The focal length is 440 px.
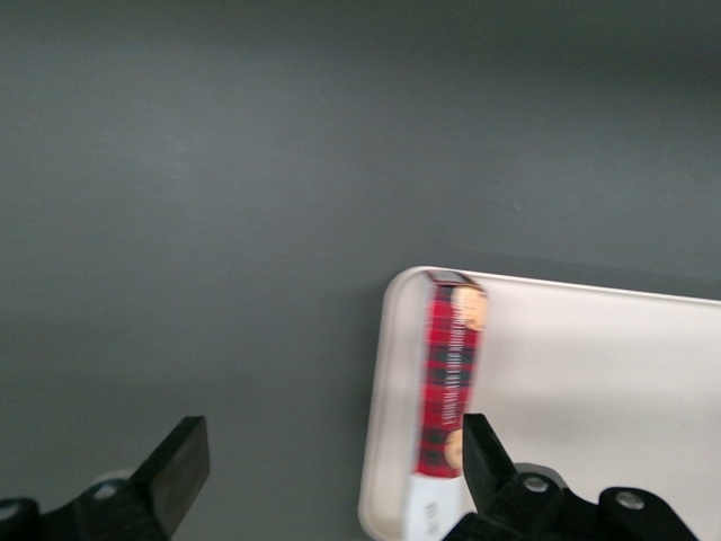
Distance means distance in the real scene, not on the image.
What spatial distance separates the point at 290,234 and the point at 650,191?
312 millimetres

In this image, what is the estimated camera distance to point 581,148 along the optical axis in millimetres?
370

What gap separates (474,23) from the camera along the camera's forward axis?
0.36 m

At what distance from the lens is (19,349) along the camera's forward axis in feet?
1.23

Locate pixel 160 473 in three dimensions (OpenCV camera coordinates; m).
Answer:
(-0.054, 0.053, 0.116)

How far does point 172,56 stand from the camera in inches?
13.99

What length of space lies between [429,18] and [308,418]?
35.7cm

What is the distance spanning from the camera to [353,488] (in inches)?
15.67

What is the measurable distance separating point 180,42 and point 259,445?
1.147ft

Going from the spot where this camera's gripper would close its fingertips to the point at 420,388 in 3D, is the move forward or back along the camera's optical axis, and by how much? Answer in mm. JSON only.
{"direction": "forward", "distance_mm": 140}

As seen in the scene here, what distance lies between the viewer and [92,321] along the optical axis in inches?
14.73

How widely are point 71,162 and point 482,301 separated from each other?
34.8 cm

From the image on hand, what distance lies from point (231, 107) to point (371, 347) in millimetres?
234

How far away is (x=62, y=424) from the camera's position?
1.258 ft

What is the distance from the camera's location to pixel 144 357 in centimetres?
37.9

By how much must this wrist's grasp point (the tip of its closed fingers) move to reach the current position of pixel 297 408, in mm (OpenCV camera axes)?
(-46, 65, 225)

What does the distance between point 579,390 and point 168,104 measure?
1.417 ft

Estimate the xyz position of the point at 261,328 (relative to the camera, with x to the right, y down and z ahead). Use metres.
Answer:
(-0.088, 0.045, 0.379)

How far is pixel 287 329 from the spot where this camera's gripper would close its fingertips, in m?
0.22

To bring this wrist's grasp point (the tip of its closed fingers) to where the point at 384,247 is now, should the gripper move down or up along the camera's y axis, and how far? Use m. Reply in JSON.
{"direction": "up", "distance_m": 0.077}

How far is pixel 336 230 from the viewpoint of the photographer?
371mm

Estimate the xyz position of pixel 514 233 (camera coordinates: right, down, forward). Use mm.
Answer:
(129, -37, 375)
